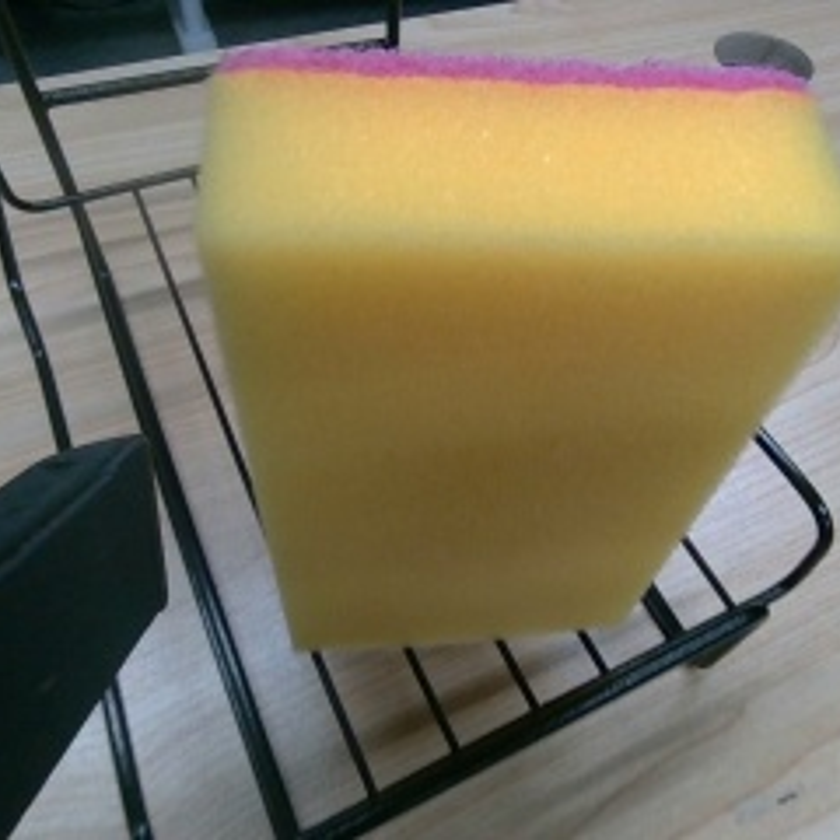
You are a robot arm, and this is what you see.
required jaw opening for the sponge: 6.6 cm
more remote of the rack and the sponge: the rack
